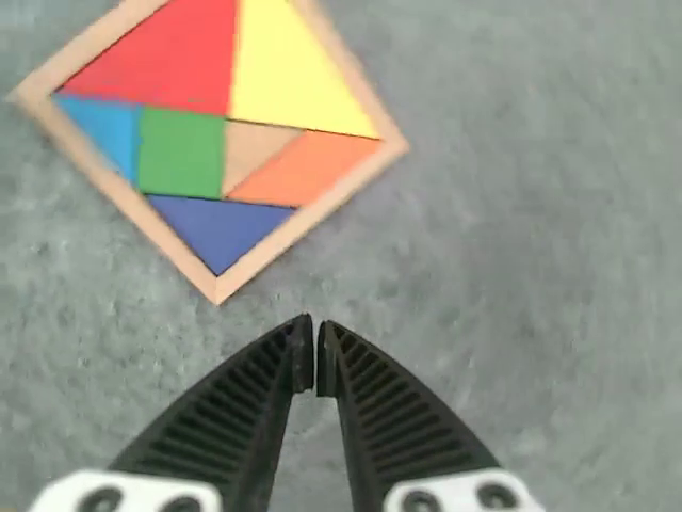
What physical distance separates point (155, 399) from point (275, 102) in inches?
6.12

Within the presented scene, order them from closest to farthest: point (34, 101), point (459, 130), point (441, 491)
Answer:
point (441, 491), point (34, 101), point (459, 130)

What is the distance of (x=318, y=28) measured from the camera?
0.22 metres

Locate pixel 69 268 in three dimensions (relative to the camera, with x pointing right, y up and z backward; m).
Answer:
(-0.121, -0.008, -0.222)

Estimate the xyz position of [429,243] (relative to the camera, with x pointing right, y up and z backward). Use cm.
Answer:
(5.0, 0.3, -25.7)

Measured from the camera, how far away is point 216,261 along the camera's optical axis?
23.2cm

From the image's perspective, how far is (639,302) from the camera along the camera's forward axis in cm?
29.1

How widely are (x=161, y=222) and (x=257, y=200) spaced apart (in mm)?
45

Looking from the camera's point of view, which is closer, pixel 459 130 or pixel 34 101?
pixel 34 101

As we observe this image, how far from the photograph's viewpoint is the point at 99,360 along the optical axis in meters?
0.23

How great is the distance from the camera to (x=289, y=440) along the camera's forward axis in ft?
0.85

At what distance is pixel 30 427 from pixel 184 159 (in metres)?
0.15

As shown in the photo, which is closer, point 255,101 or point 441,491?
point 441,491

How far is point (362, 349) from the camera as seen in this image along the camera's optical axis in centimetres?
12.0

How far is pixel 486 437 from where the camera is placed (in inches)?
11.25

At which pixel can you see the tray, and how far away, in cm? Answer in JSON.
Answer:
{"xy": [320, 211], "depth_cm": 23.7}

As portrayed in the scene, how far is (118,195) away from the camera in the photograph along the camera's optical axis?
218 millimetres

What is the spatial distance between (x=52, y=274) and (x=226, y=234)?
0.08m
